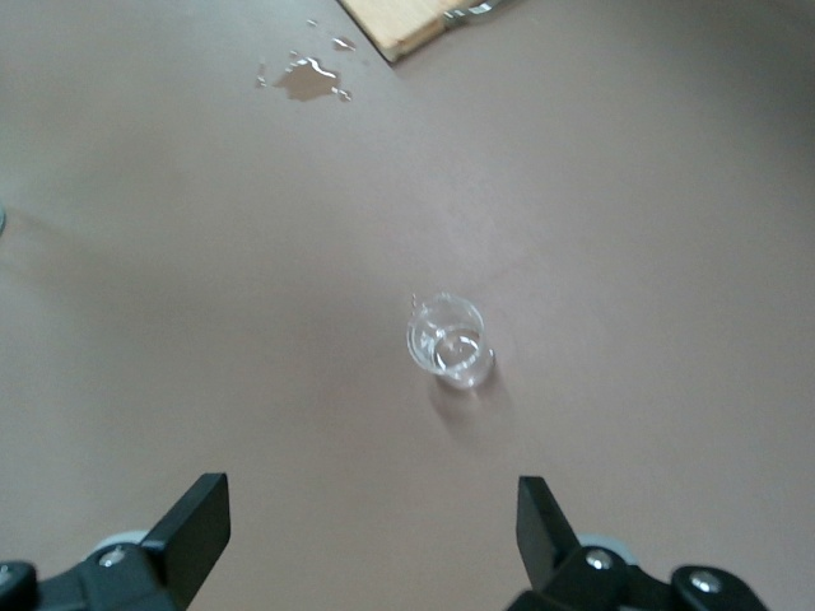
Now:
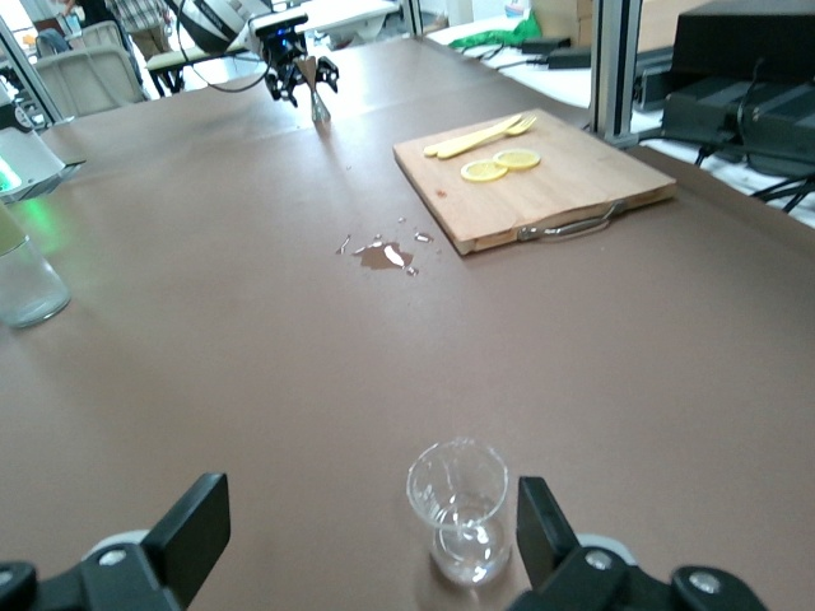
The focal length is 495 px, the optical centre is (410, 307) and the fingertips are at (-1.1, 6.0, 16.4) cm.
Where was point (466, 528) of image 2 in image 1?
[457, 350]
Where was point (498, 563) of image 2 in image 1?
[486, 369]
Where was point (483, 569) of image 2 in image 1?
[475, 378]
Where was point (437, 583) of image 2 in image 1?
[445, 392]
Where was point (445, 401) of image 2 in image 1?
[413, 240]
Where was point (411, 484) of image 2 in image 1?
[411, 343]
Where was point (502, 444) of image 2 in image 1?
[471, 270]
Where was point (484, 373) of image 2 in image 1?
[442, 202]
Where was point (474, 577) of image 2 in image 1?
[470, 383]
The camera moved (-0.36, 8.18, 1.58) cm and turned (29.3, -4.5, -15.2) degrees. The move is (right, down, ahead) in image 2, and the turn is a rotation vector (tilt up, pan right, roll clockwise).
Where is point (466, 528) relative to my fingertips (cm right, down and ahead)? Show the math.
Same point in image 1: (457, 350)
Lens distortion: small
Without the rotation = (457, 350) rotated by (-29.3, 4.5, 15.2) degrees = (456, 664)
Parallax in y = 664 - 528 = 136 px
Pixels from centre = 664 - 307 = 357 px
Depth = (focal length × move down - pixels from centre × move ahead) / parallax = (495 × 8.18 - 357 × 1.58) / 136 = (4049.1 - 564.06) / 136 = 3485.04 / 136 = 25.6 cm
Right of the camera = (x - centre x) × depth / focal length = (466 - 410) × 25.6 / 495 = 2.9 cm
Down from the camera = (y - centre y) × depth / focal length = (528 - 307) × 25.6 / 495 = 11.4 cm
Offset = (right, down, depth) - fingertips = (2.9, 11.4, 25.6) - (-1.1, 6.0, 16.4) = (4.0, 5.4, 9.2) cm
Between the fingers? no
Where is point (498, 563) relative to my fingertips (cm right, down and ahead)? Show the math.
Same point in image 1: (486, 369)
Lens distortion: small
Without the rotation = (486, 369) rotated by (-29.3, 4.5, 15.2) degrees = (487, 705)
Parallax in y = 705 - 563 = 142 px
Pixels from centre = 705 - 307 = 398 px
Depth = (focal length × move down - pixels from centre × move ahead) / parallax = (495 × 8.18 - 398 × 1.58) / 142 = (4049.1 - 628.84) / 142 = 3420.26 / 142 = 24.1 cm
Right of the camera = (x - centre x) × depth / focal length = (498 - 410) × 24.1 / 495 = 4.3 cm
Down from the camera = (y - centre y) × depth / focal length = (563 - 307) × 24.1 / 495 = 12.5 cm
Offset = (right, down, depth) - fingertips = (4.3, 12.5, 24.1) - (-1.1, 6.0, 16.4) = (5.4, 6.5, 7.7) cm
Between the fingers? no
